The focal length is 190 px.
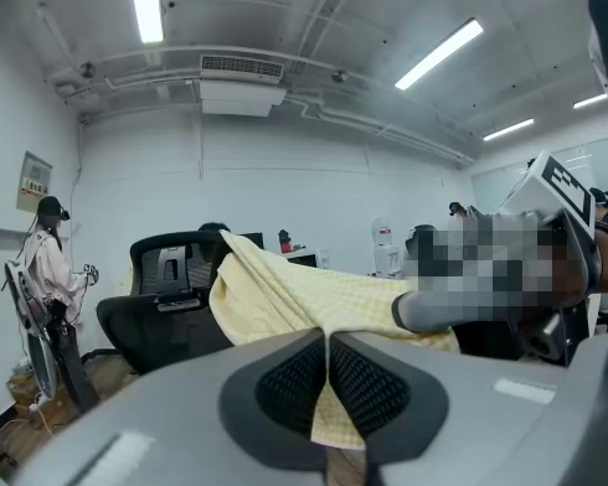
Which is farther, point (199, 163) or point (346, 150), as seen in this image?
point (346, 150)

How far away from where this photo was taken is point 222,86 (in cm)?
161.4

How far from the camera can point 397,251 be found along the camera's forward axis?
2.755 metres

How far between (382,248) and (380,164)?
162.5 cm

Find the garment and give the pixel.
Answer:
(331, 409)

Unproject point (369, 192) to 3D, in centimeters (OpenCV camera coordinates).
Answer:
(110.0, -85.8, 299.9)

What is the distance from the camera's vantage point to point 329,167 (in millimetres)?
2769

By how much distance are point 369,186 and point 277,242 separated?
6.015ft

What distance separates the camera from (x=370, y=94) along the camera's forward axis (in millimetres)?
2533

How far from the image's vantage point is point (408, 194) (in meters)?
3.347

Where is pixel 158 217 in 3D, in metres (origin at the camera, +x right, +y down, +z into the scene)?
(-1.735, -0.282, 1.960)

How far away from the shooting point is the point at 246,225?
2.332m

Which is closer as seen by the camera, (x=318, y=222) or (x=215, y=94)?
(x=215, y=94)

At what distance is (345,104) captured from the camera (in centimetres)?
262.3

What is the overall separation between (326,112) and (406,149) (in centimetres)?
231.2

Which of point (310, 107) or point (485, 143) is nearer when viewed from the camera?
point (310, 107)

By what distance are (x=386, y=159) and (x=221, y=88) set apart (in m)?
2.966

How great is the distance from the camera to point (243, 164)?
234.0 centimetres
